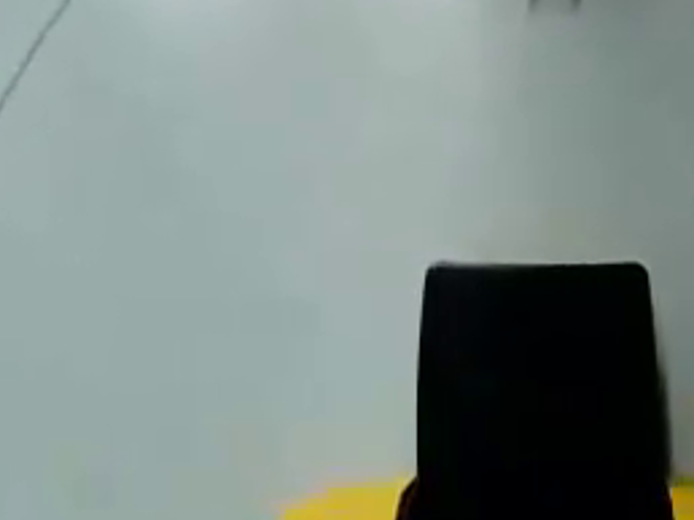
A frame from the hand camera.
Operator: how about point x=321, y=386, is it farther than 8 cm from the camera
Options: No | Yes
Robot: Yes
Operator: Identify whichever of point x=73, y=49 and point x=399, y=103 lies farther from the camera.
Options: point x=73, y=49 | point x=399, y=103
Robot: point x=73, y=49
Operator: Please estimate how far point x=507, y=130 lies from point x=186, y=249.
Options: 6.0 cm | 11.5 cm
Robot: 11.5 cm
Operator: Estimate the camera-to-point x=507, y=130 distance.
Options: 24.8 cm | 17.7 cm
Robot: 17.7 cm
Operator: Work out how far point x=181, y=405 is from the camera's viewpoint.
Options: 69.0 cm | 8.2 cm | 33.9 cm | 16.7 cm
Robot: 16.7 cm
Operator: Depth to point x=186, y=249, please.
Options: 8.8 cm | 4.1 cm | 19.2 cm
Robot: 19.2 cm
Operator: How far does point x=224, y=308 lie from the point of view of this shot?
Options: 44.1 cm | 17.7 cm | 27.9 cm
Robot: 17.7 cm
